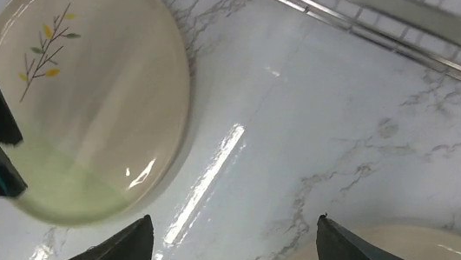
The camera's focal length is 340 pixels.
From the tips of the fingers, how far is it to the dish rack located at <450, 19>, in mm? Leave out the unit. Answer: 192
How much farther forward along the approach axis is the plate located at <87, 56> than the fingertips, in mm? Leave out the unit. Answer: 182
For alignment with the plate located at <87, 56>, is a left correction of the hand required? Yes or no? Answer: Yes.
